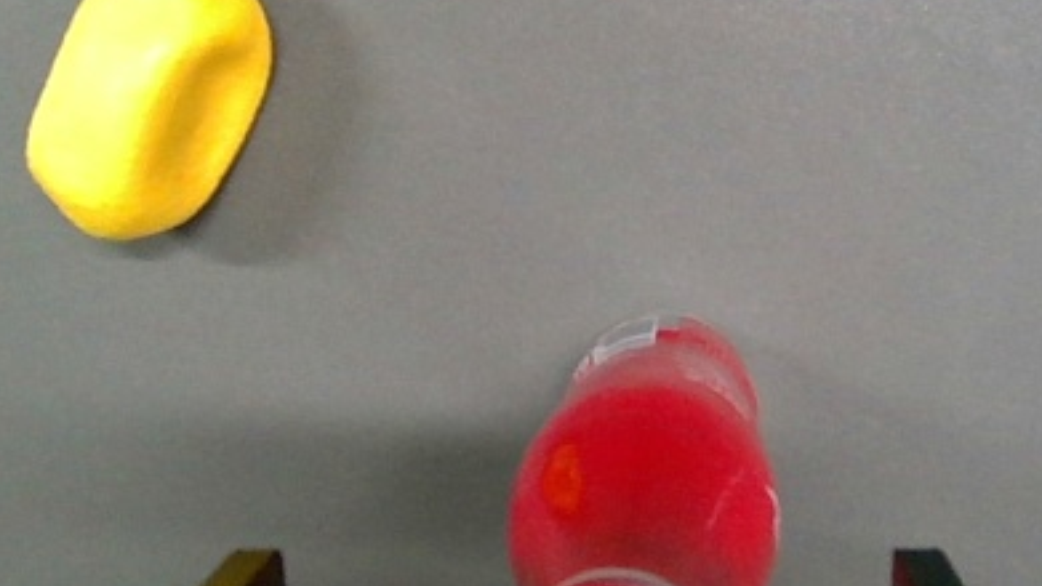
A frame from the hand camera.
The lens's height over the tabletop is 295 millimetres.
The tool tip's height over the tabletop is 142 millimetres.
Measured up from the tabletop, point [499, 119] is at 0 millimetres.
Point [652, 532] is 151 millimetres above the tabletop.
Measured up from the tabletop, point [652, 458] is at 134 millimetres.
